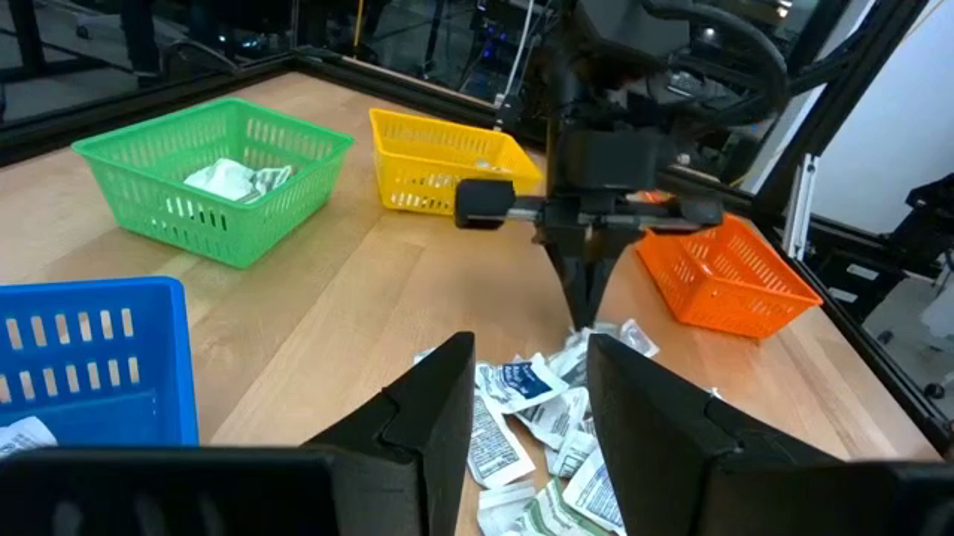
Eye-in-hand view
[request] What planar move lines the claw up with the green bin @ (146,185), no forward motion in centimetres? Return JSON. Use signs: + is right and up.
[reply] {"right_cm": -20.9, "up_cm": 0.8}
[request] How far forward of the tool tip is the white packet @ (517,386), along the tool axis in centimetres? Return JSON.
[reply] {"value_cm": 14.4}
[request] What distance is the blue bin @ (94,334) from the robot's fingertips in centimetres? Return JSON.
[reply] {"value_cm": 19.7}
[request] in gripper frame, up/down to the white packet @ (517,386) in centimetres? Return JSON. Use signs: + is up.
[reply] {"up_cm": -10.1}
